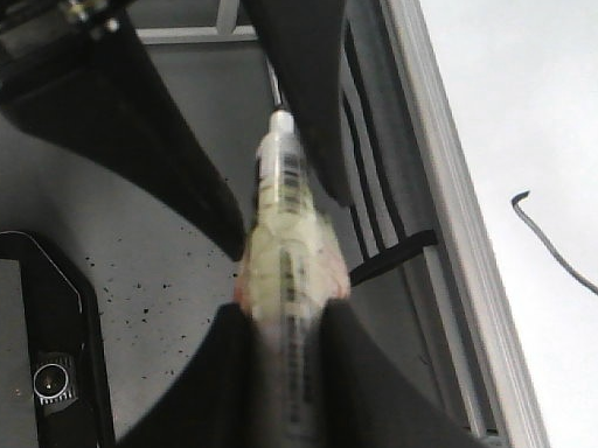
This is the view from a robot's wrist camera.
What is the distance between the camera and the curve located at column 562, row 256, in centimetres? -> 28.9
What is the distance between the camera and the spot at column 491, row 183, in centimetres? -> 31.4
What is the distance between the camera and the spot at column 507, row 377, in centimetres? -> 30.3
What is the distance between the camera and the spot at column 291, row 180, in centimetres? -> 13.5
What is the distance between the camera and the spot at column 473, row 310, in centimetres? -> 31.5
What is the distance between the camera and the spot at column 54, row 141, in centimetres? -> 11.1
